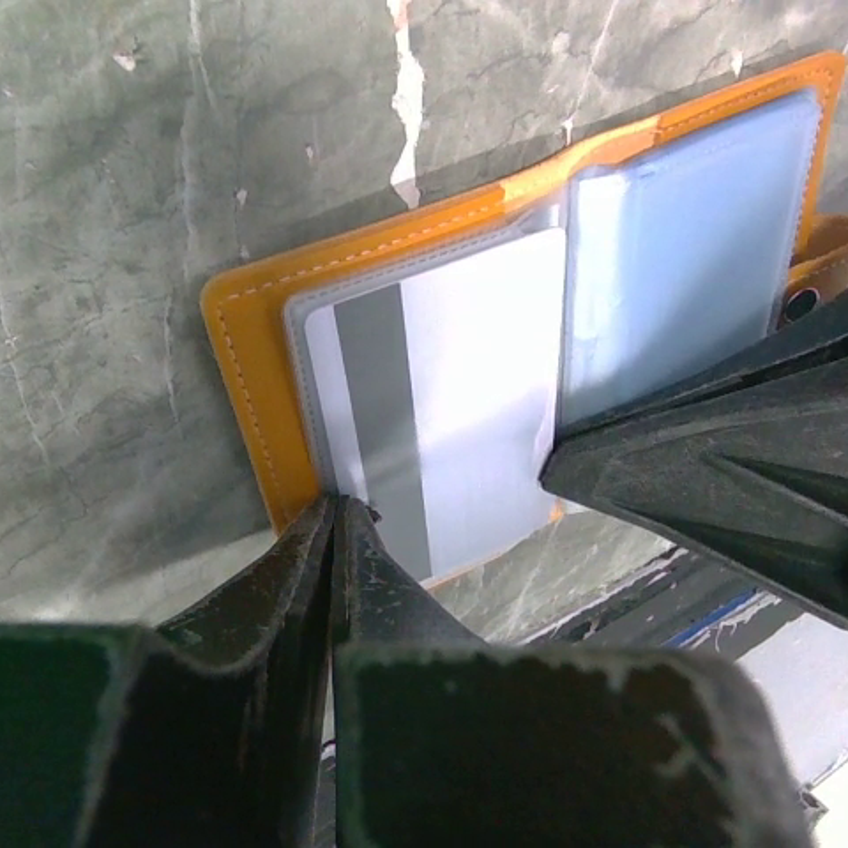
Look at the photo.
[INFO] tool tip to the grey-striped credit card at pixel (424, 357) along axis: 1.6 centimetres
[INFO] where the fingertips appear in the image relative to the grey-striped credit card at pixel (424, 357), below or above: below
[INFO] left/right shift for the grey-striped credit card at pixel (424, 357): right 1.1 centimetres
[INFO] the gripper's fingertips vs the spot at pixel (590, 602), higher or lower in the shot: higher
